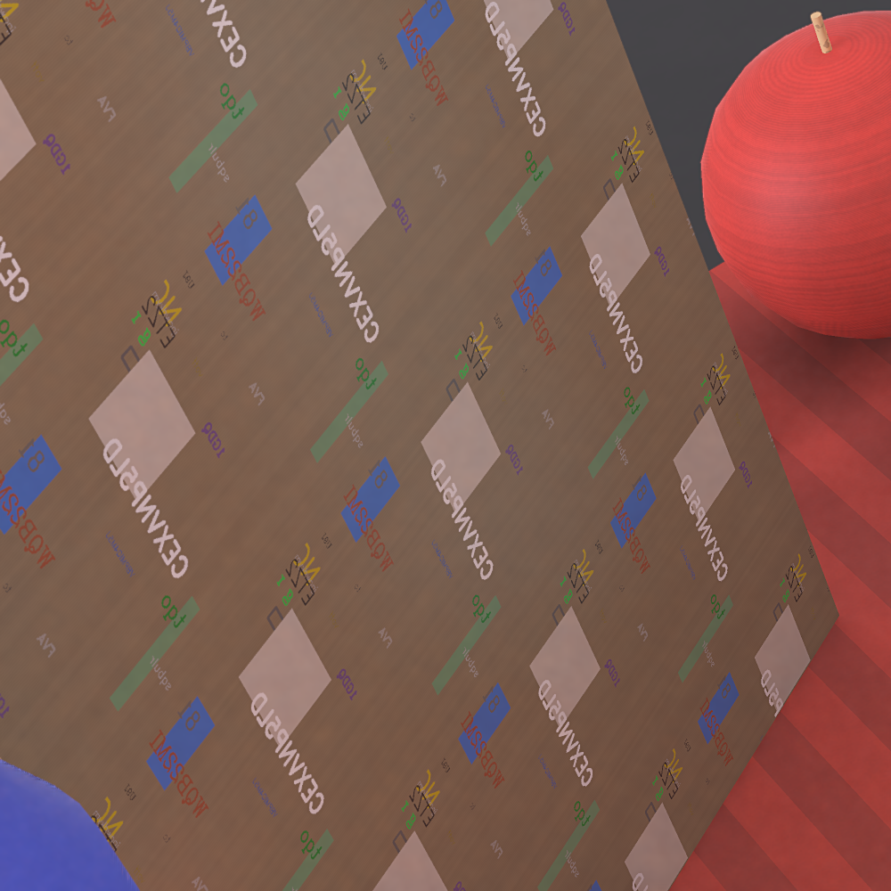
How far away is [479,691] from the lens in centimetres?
50.0

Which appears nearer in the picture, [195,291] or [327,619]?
[195,291]

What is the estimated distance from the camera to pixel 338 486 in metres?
0.46

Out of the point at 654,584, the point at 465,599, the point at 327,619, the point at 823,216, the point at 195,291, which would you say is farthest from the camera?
the point at 823,216

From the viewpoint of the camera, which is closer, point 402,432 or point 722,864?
point 402,432

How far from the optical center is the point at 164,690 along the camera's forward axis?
43.2 centimetres

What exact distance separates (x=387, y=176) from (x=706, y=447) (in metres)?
0.12

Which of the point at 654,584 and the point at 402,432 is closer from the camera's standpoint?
the point at 402,432

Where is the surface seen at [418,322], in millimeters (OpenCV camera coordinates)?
(-5, -22, 473)

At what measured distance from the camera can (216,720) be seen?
1.454 ft

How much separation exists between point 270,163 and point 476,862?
0.15 m

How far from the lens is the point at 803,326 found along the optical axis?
26.09 inches

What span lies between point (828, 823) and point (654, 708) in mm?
47

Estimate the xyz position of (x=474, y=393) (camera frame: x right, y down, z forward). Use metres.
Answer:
(0.005, -0.010, 0.488)

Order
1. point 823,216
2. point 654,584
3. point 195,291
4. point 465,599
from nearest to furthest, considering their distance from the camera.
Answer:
point 195,291
point 465,599
point 654,584
point 823,216

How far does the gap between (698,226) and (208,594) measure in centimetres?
178.9

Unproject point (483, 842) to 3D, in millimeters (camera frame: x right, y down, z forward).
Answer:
(7, 75, 506)

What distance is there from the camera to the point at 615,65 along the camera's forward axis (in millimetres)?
511

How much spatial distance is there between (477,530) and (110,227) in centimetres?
11.2

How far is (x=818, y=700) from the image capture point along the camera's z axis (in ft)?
1.93

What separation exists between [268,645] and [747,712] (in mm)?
159

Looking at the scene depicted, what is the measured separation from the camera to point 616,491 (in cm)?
52.8

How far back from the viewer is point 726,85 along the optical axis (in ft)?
7.70
